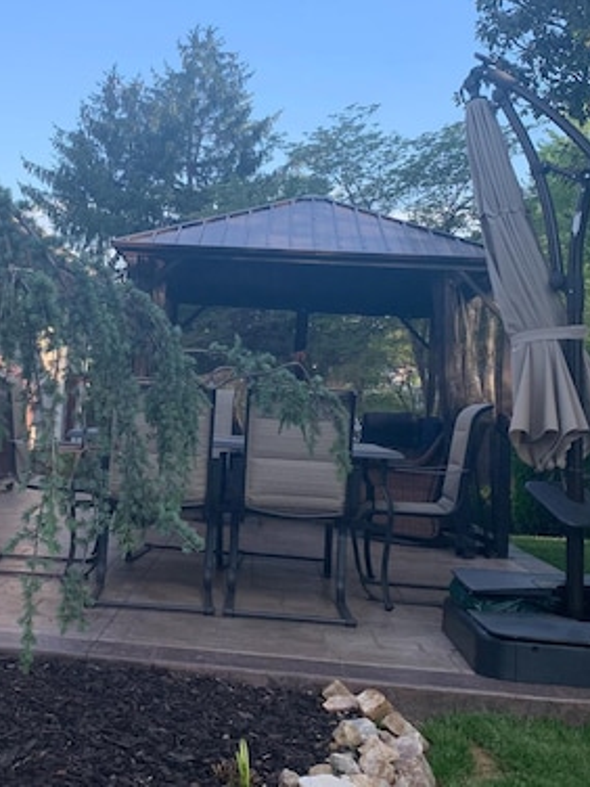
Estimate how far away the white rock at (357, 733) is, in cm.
275.8
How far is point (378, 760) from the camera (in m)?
2.593
